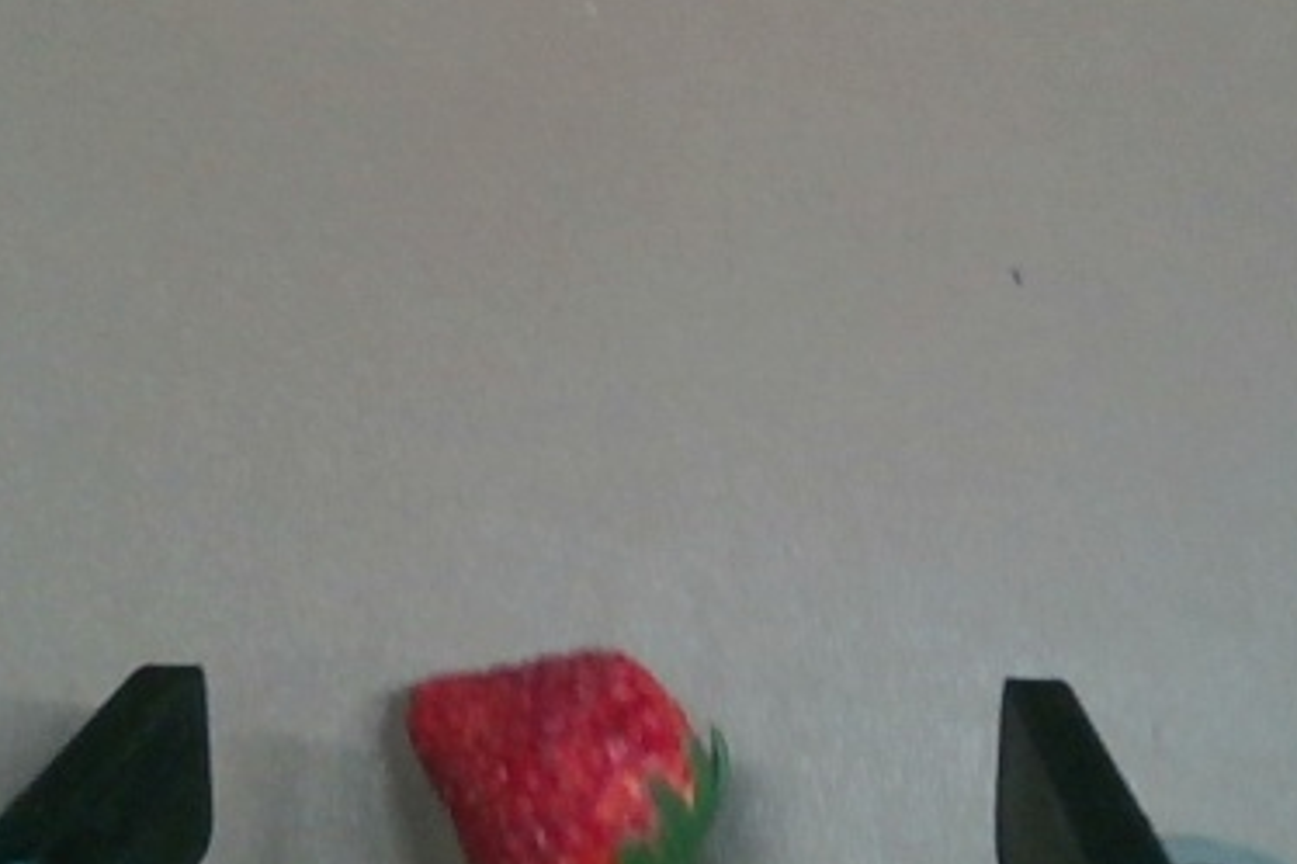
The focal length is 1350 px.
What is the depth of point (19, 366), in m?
0.169
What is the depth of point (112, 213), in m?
0.181
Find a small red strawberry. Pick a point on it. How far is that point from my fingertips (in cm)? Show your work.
Where the fingertips would meet: pixel (606, 752), depth ≈ 16.4 cm
Small red strawberry: pixel (577, 782), depth ≈ 14.7 cm
Ahead = object depth − fingertip depth = 14.7 − 16.4 = -1.7 cm
Right of the fingertips ≈ -0.2 cm
Down from the fingertips ≈ -0.3 cm
Total distance = √(ahead² + right² + down²) = √((-1.7)² + (-0.2)² + (-0.3)²) = 1.7 cm
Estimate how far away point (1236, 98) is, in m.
0.263
